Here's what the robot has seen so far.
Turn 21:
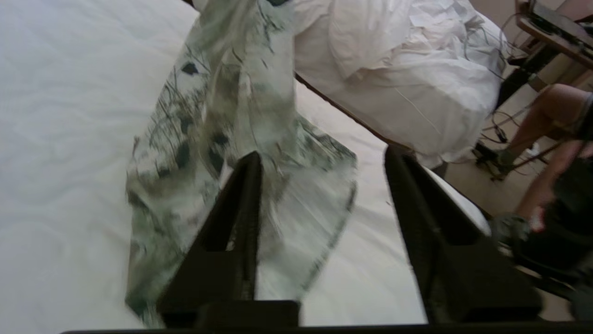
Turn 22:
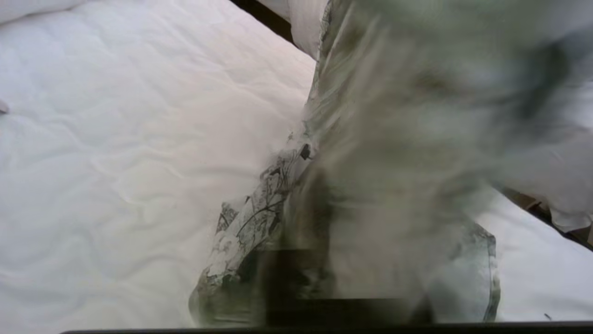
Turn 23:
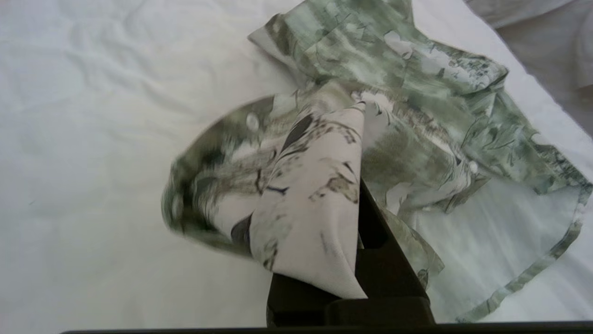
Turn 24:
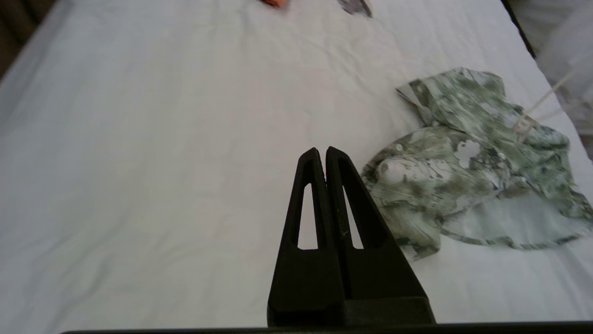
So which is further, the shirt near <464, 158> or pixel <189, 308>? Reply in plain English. Farther: the shirt near <464, 158>
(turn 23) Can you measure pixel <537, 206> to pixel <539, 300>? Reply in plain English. It's about 101 mm.
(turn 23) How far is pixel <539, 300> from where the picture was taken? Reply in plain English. Around 297 mm.
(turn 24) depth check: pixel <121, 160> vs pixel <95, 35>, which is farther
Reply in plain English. Pixel <95, 35> is farther.
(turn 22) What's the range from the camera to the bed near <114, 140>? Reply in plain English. Approximately 417 mm.
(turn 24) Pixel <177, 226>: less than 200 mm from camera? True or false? false
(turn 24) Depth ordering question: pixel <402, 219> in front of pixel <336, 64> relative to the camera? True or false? true
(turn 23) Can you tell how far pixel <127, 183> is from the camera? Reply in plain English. It's 301 mm away.
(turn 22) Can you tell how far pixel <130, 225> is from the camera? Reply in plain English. I'd say 341 mm.
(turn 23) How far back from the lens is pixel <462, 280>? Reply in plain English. Somewhere near 291 mm.
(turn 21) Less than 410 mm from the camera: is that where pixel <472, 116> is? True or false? false
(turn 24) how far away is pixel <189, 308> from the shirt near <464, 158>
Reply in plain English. That's roughly 466 mm.
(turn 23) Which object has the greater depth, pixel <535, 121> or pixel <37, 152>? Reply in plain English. Pixel <535, 121> is the more distant one.
